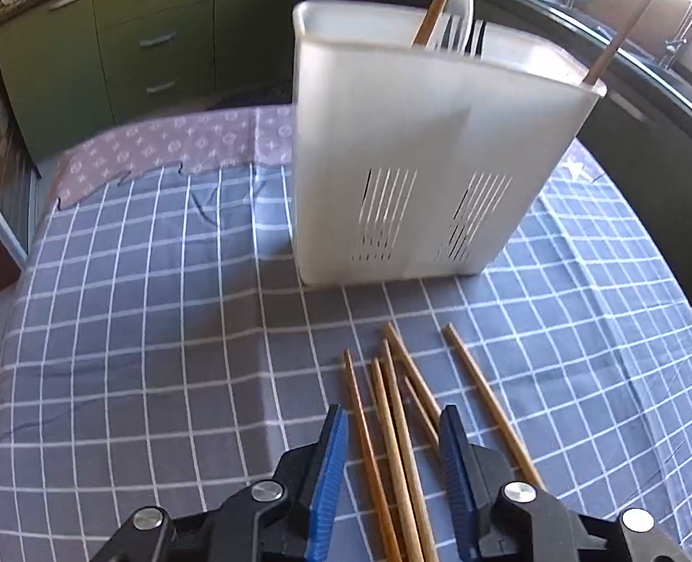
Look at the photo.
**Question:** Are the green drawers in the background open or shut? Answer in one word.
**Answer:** Shut

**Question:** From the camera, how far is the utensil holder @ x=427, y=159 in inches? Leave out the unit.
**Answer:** 6.7

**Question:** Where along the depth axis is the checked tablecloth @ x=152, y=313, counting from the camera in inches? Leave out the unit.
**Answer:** 9.0

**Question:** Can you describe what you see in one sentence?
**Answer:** A white utensil holder stands on a table with a blue-grey checked cloth, with several wooden chopsticks lying in front of it near my gripper and green kitchen cabinets in the background.

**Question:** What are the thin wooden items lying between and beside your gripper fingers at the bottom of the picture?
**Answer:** Wooden chopsticks

